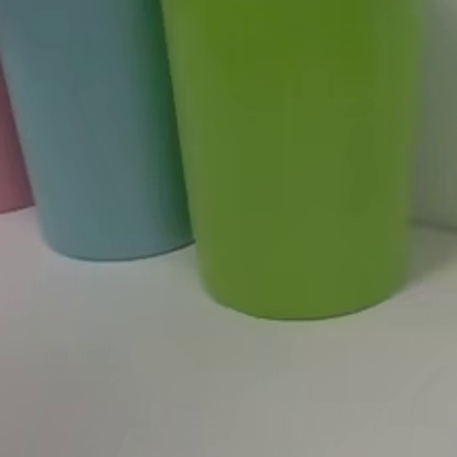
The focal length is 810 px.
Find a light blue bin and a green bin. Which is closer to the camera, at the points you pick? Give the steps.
Light blue bin: at (80, 37), depth ≈ 52.3 cm
Green bin: at (294, 82), depth ≈ 43.9 cm
Comparison: 43.9 < 52.3
Closer to the camera: green bin
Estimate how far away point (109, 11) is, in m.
0.515
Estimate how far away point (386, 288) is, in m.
0.526
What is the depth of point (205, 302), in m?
0.545
